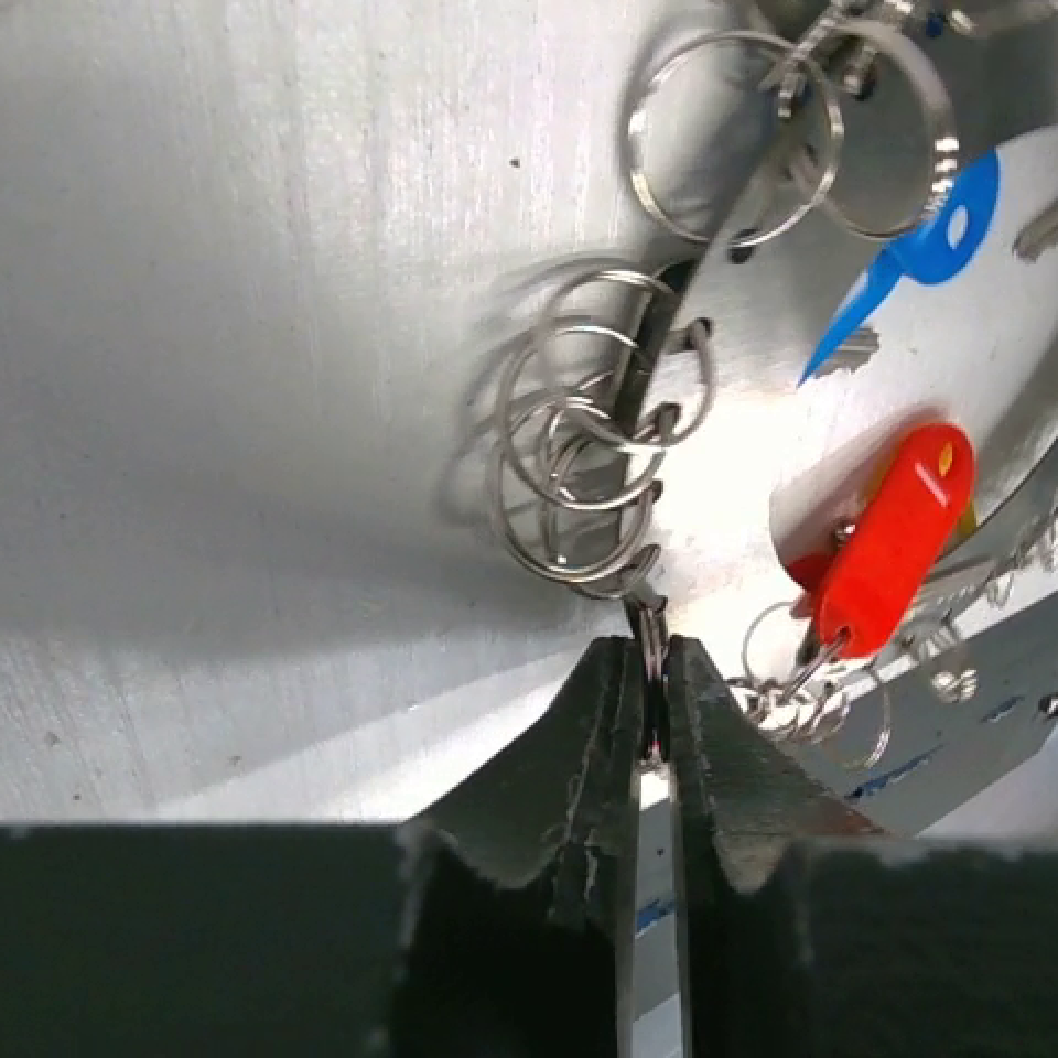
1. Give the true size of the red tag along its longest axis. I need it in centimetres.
About 4.3cm.
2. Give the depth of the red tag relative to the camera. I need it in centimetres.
About 17.5cm.
